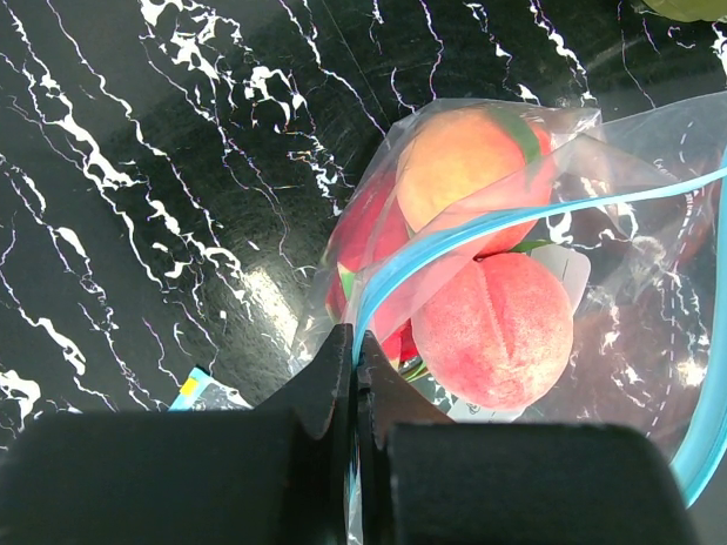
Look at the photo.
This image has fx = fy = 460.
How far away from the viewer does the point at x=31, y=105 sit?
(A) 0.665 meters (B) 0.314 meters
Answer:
(B) 0.314 meters
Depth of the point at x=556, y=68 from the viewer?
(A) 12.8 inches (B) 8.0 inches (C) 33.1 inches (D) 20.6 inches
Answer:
(A) 12.8 inches
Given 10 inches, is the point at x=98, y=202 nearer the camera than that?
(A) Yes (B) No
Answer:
(B) No
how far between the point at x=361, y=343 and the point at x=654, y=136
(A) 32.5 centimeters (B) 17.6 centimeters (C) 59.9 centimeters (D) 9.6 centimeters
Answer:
(A) 32.5 centimeters
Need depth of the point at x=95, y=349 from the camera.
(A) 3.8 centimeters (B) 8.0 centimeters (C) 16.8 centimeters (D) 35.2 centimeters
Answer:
(D) 35.2 centimeters
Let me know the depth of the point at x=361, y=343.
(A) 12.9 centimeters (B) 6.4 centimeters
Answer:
(A) 12.9 centimeters
